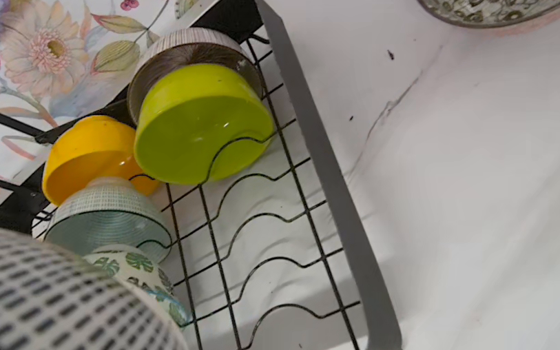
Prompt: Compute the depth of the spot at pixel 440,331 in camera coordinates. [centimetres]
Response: ~30.7 centimetres

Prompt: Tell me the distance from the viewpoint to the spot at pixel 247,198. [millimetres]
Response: ~387 millimetres

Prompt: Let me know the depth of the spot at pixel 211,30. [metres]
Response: ~0.367 metres

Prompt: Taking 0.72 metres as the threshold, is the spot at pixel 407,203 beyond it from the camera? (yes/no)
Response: no

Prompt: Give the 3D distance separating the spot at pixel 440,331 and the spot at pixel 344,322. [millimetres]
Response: ~60 millimetres

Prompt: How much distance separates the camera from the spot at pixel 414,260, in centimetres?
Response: ~32.6 centimetres

